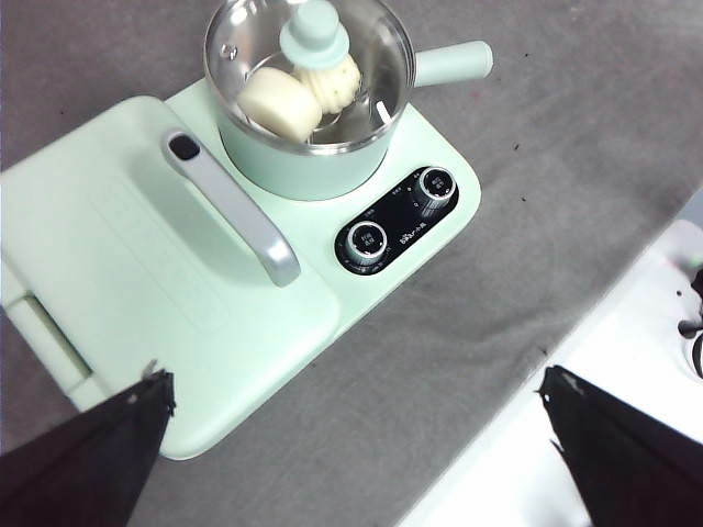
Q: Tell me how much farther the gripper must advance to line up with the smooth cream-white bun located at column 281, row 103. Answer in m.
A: Approx. 0.283 meters
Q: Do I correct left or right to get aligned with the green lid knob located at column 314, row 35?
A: Left
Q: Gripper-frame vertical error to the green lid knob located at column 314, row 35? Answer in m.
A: 0.097 meters up
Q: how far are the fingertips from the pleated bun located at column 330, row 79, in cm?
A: Approx. 30.2 centimeters
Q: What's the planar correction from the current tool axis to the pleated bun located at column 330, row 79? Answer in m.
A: 0.023 meters left, 0.069 meters up
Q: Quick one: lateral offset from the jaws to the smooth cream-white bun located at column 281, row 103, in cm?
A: 5.9 centimeters left
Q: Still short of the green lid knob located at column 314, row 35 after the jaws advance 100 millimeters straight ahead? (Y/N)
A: Y
